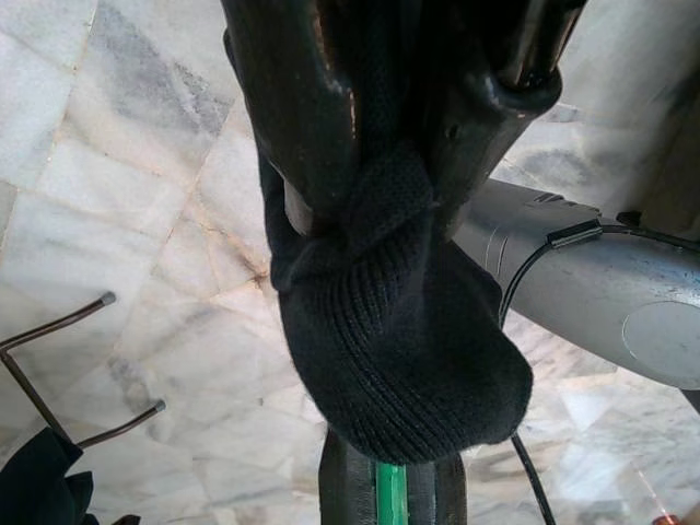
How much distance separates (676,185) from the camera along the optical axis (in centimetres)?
89.1

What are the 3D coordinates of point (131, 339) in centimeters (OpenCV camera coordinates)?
(-55.2, 17.6, 111.1)

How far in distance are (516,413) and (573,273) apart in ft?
0.68

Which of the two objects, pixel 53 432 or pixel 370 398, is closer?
pixel 370 398

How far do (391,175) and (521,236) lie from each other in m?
0.25

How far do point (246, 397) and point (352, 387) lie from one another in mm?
1312

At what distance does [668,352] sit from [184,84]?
31.70 inches

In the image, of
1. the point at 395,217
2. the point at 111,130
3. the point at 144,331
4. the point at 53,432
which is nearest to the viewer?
the point at 395,217

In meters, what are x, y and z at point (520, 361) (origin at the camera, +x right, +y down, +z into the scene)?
(0.030, 0.016, 0.076)

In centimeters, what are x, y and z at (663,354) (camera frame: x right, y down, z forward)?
(16.8, 4.5, 23.0)

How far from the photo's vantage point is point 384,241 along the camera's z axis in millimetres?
62

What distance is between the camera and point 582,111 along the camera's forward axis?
85.9cm

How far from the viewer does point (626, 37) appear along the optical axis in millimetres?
812

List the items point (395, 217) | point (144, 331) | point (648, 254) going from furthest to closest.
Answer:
1. point (144, 331)
2. point (648, 254)
3. point (395, 217)

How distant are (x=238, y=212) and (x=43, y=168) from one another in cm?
37.1

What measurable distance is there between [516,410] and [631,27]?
1007 millimetres

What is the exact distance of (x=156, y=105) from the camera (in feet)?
2.58

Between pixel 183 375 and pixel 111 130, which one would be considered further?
pixel 183 375

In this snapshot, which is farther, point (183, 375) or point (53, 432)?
point (183, 375)

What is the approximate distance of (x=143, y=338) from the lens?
1112 millimetres

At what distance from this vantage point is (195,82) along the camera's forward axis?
0.77 meters

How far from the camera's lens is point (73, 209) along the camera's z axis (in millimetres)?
882

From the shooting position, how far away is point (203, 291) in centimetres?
104.1
